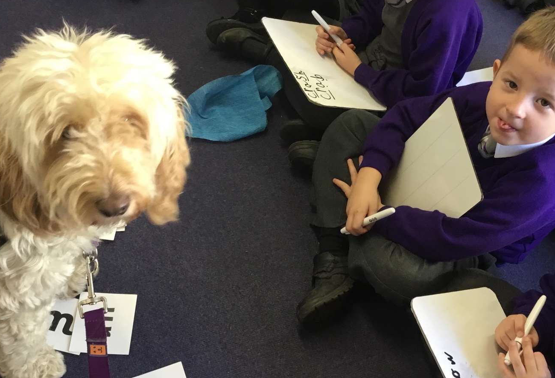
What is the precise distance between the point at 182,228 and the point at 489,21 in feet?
6.47

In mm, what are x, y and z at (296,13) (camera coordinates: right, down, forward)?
(81, -752, 1980)

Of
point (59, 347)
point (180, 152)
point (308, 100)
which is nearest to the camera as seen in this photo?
point (180, 152)

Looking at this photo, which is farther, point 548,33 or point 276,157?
point 276,157

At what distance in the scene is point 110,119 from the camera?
2.53ft

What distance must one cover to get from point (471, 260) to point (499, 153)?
341 mm

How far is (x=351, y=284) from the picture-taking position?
54.6 inches

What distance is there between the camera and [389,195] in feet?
4.74

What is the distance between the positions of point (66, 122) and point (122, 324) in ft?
2.42

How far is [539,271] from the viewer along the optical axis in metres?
1.63

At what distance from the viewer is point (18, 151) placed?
74cm

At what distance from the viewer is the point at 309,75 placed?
5.28 feet

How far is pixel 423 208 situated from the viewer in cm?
130

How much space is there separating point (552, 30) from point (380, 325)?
898 mm

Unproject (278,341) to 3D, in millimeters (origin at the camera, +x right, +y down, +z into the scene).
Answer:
(2, 438, 1356)

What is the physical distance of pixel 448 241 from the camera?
1187 millimetres

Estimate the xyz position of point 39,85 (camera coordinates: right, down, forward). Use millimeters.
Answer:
(-377, -164, 720)

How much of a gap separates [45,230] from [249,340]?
0.73m

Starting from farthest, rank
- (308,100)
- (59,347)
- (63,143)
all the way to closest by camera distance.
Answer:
(308,100), (59,347), (63,143)

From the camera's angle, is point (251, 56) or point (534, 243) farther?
point (251, 56)

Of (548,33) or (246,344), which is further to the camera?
(246,344)

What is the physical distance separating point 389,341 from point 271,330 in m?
0.35

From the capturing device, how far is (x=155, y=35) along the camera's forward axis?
1.98 m
